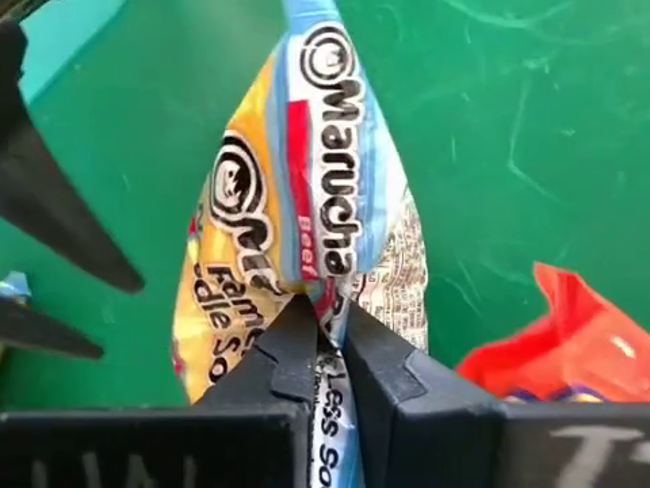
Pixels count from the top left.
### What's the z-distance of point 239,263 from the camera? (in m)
About 0.103 m.

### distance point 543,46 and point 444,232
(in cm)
7.5 cm or so.

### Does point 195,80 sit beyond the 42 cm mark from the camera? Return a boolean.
false

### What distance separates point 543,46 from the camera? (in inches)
6.5 in.

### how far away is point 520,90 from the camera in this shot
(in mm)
Depth: 165 mm.

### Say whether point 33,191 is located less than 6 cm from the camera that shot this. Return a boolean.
false

